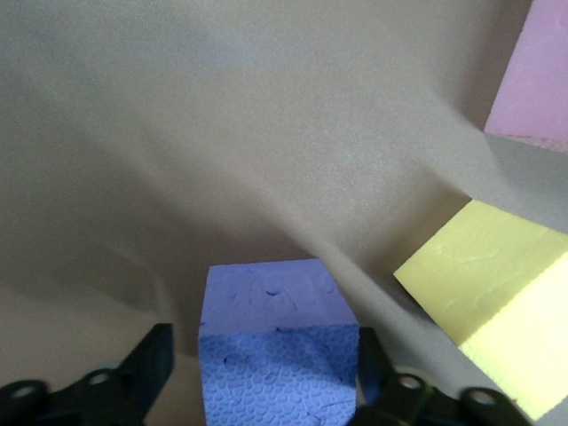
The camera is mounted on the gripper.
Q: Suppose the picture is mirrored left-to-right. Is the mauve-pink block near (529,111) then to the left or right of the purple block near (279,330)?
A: left
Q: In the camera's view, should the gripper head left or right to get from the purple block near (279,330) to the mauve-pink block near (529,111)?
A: right
